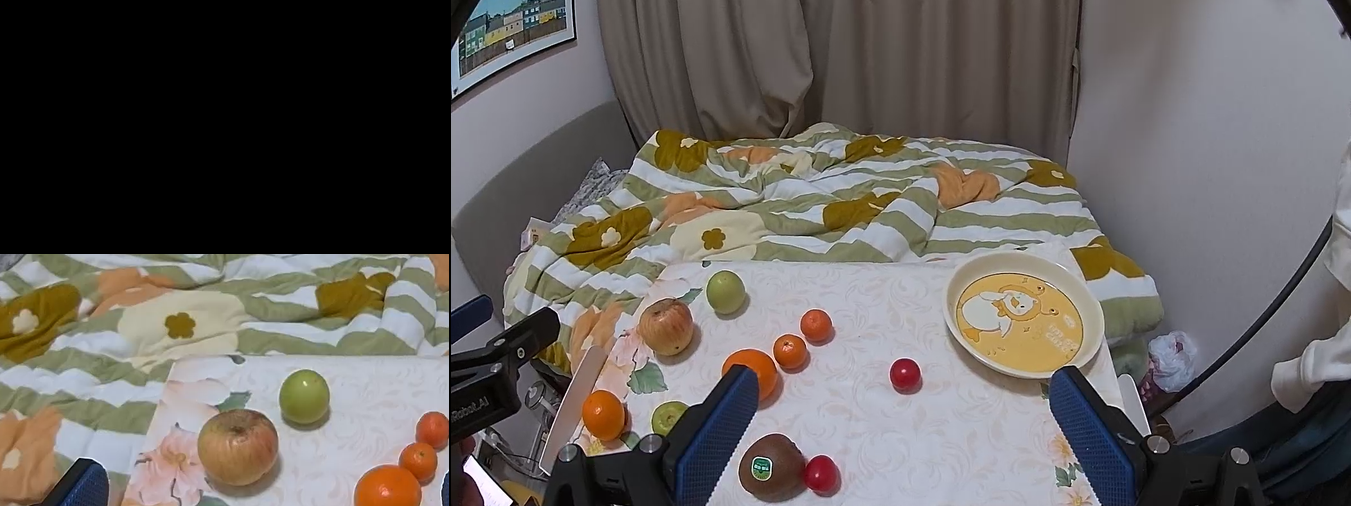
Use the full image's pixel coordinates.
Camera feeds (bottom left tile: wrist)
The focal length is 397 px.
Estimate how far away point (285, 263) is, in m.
0.971
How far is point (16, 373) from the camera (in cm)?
75.0
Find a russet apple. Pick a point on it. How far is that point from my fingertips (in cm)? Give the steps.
Where the fingertips would meet: pixel (277, 452), depth: about 13.1 cm
Russet apple: pixel (237, 447), depth: about 32.1 cm
Forward = object depth - fingertip depth = 32.1 - 13.1 = 19.0 cm
Right of the fingertips: about -3.3 cm
Down from the fingertips: about 4.6 cm
Distance = sqrt(forward^2 + right^2 + down^2) = sqrt(19.0^2 + (-3.3)^2 + 4.6^2) = 19.8 cm
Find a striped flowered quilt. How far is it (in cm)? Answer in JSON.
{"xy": [216, 292], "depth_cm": 87.7}
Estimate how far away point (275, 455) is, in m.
0.342
